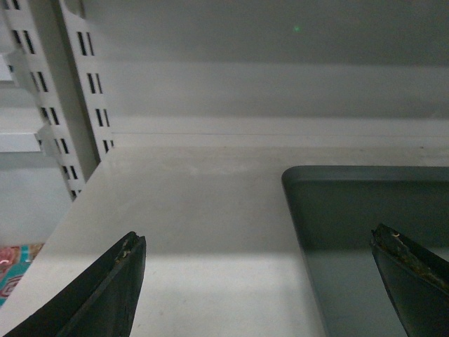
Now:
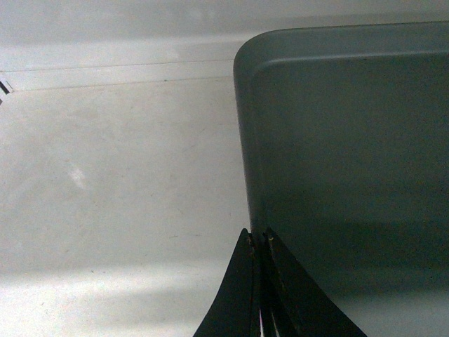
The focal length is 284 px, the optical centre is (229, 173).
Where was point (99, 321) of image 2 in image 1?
[199, 284]
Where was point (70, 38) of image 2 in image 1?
[170, 113]
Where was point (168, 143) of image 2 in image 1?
[233, 183]
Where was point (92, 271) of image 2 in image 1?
[190, 254]
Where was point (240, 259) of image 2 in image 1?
on the gripper
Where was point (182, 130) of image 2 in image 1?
[242, 176]
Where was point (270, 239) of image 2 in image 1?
on the gripper
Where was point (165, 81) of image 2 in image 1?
[225, 147]
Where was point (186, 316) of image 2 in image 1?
[262, 284]
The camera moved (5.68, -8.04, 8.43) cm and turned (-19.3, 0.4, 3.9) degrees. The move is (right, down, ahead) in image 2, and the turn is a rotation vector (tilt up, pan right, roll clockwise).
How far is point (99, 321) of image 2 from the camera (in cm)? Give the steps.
Same point in image 1: (199, 284)
Lens distortion: small
Without the rotation = (199, 284) rotated by (19.3, -0.4, -3.9) degrees = (203, 185)
Shift in y = 185 − 321 = -136 px
Pixels from centre = 185 − 173 = 12 px
Depth = (focal length × move down − pixels from centre × move ahead) / shift = (284 × (-8.04) − 12 × 8.43) / (-136) = (-2283.36 − 101.16) / (-136) = -2384.52 / (-136) = 17.5 cm
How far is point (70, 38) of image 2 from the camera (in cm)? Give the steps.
Same point in image 1: (170, 113)
Lens distortion: small
Without the rotation = (170, 113) rotated by (19.3, -0.4, -3.9) degrees = (151, 6)
Shift in x = 151 − 70 = 81 px
Pixels from centre = 151 − 229 = -78 px
Depth = (focal length × move right − pixels from centre × move ahead) / shift = (284 × 5.68 − (-78) × 8.43) / 81 = (1613.12 − (-657.54)) / 81 = 2270.66 / 81 = 28.0 cm
